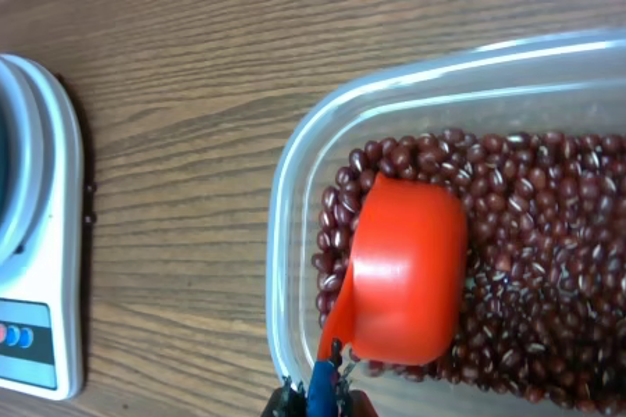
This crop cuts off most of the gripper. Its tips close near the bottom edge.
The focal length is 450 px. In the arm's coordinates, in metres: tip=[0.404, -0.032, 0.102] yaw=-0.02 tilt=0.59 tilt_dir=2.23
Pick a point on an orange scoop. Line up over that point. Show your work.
Orange scoop: at (406, 271)
Where the gripper would land: (398, 361)
Offset right in the image: about 0.003 m
Offset up in the image: about 0.029 m
Image right, in the arm's axes = (cos(yaw), sin(yaw)) = (cos(-0.02), sin(-0.02)) = (1.000, -0.020)
Image up, in the arm's axes = (-sin(yaw), cos(yaw)) = (0.020, 1.000)
Move = offset right * image right + offset up * image up = 0.003 * (1.000, -0.020) + 0.029 * (0.020, 1.000) = (0.004, 0.029) m
New position = tip + move = (0.404, -0.032) + (0.004, 0.029) = (0.408, -0.003) m
Distance to move = sqrt(0.004^2 + 0.029^2) = 0.029 m
Lined up before the move (within 0.02 m)? 0.029 >= 0.02, so no
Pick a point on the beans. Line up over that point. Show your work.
Beans: at (616, 280)
Where the gripper would land: (398, 361)
Offset right in the image: about 0.064 m
Offset up in the image: about 0.027 m
Image right, in the arm's axes = (cos(yaw), sin(yaw)) = (cos(-0.02), sin(-0.02)) = (1.000, -0.020)
Image up, in the arm's axes = (-sin(yaw), cos(yaw)) = (0.020, 1.000)
Move = offset right * image right + offset up * image up = 0.064 * (1.000, -0.020) + 0.027 * (0.020, 1.000) = (0.065, 0.026) m
New position = tip + move = (0.404, -0.032) + (0.065, 0.026) = (0.469, -0.006) m
Distance to move = sqrt(0.065^2 + 0.026^2) = 0.070 m
Lined up before the move (within 0.02 m)? 0.070 >= 0.02, so no
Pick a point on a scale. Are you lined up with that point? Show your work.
Scale: at (34, 209)
Where the gripper would land: (398, 361)
Offset right in the image: about -0.230 m
Offset up in the image: about 0.060 m
Image right, in the arm's axes = (cos(yaw), sin(yaw)) = (cos(-0.02), sin(-0.02)) = (1.000, -0.020)
Image up, in the arm's axes = (-sin(yaw), cos(yaw)) = (0.020, 1.000)
Move = offset right * image right + offset up * image up = -0.230 * (1.000, -0.020) + 0.060 * (0.020, 1.000) = (-0.229, 0.065) m
New position = tip + move = (0.404, -0.032) + (-0.229, 0.065) = (0.175, 0.033) m
Distance to move = sqrt((-0.229)^2 + 0.065^2) = 0.238 m
Lined up (within 0.02 m)? 0.238 >= 0.02, so no
